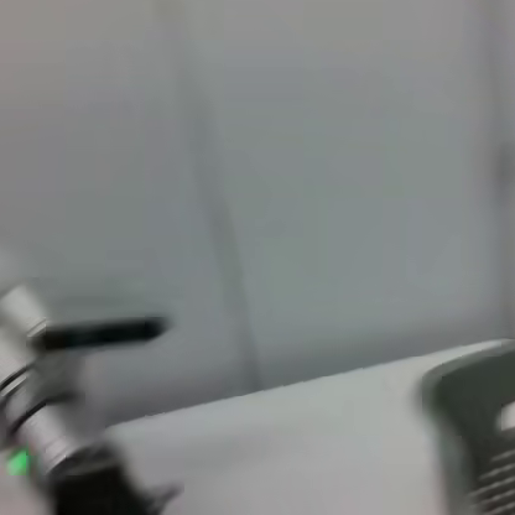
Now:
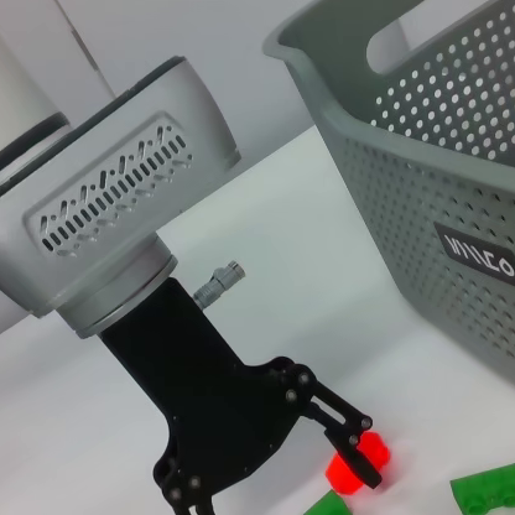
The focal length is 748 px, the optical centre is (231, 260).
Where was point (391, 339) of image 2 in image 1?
out of view
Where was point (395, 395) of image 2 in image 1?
out of view
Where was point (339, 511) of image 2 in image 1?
out of view
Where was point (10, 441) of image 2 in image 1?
out of view
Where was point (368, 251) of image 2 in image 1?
out of view
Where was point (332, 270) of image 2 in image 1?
out of view
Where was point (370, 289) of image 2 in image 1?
out of view
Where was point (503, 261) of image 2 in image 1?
out of view
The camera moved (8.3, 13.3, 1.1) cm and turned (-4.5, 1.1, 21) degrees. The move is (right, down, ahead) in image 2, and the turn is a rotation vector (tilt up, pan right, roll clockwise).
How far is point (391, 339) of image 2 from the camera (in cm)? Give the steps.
In image 1: out of view, so can't triangulate
Depth ≈ 47.6 cm
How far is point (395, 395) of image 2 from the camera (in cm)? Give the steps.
In image 1: out of view, so can't triangulate
Depth ≈ 43.6 cm
